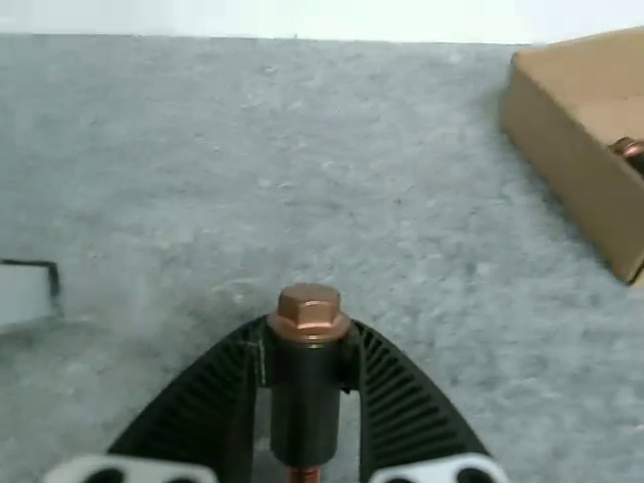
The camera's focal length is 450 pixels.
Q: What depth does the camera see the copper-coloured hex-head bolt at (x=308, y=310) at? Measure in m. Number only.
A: 0.116
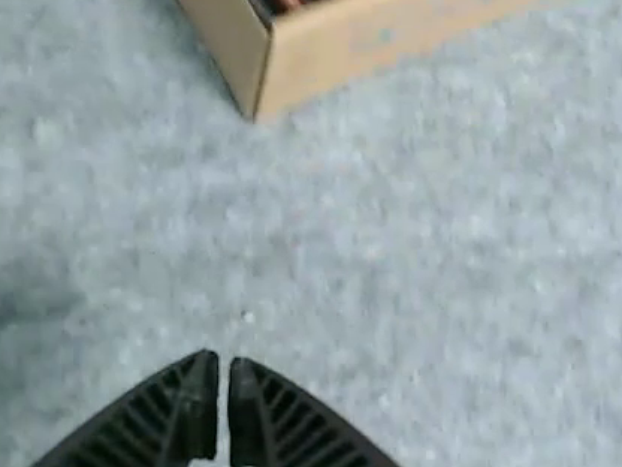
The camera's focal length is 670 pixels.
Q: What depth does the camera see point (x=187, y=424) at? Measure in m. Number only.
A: 0.110
